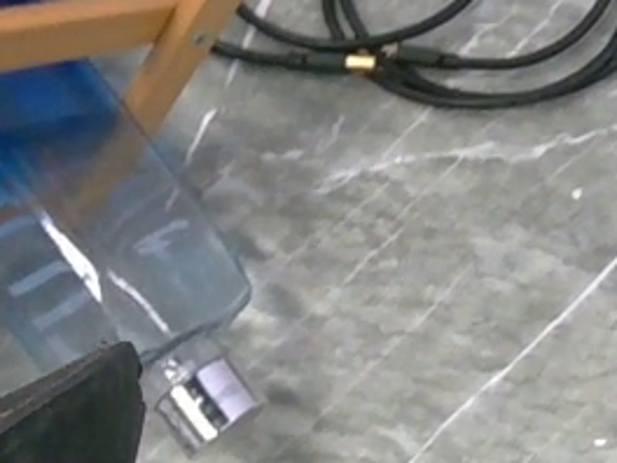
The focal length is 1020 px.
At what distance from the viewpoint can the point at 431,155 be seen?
17.50 inches

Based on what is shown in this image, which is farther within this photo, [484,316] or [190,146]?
[190,146]

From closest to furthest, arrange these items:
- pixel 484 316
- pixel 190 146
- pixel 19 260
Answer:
pixel 19 260 < pixel 484 316 < pixel 190 146

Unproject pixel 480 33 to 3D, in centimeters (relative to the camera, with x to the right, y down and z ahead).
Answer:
(7.9, -8.9, 45.4)

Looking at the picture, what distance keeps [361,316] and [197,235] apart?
9.3 cm

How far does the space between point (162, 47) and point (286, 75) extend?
0.094m

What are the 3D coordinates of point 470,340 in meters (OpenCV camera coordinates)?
(0.070, 0.046, 0.425)

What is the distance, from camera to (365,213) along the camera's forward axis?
0.442m

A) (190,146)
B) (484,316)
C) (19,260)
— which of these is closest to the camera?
(19,260)

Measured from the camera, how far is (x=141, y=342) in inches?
13.67

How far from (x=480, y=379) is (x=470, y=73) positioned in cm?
13.6

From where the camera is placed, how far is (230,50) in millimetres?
458

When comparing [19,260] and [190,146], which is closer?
[19,260]

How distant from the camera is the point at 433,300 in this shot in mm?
431

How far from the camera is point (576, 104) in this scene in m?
0.443

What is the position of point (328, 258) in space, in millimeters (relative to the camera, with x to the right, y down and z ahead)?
(10, 12, 440)

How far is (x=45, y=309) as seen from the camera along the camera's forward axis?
34.7 cm

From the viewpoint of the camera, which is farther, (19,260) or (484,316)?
(484,316)

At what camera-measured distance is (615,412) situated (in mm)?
412

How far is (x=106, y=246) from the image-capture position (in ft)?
1.167

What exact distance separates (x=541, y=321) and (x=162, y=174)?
168 mm

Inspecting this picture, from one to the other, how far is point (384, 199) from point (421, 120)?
4.0cm

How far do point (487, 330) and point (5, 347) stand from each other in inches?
7.94
